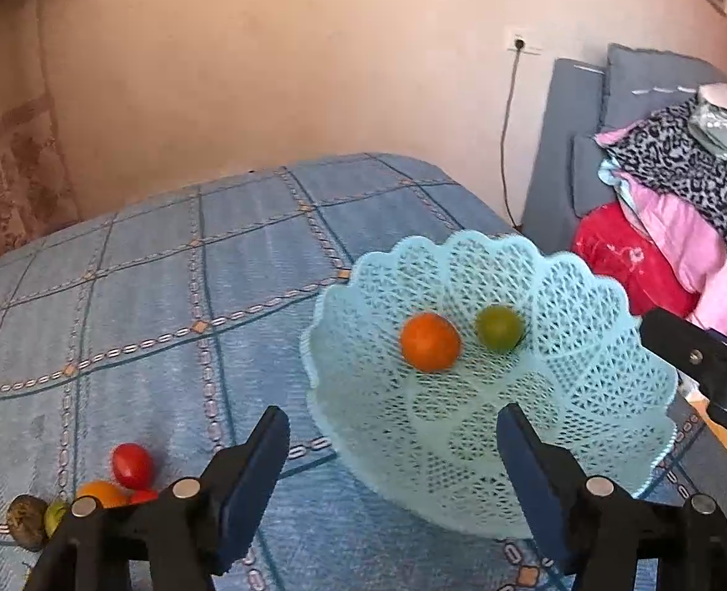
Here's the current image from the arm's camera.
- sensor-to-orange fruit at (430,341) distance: 22.5 centimetres
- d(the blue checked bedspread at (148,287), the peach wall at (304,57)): 90.7 centimetres
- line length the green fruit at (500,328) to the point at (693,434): 17.8 centimetres
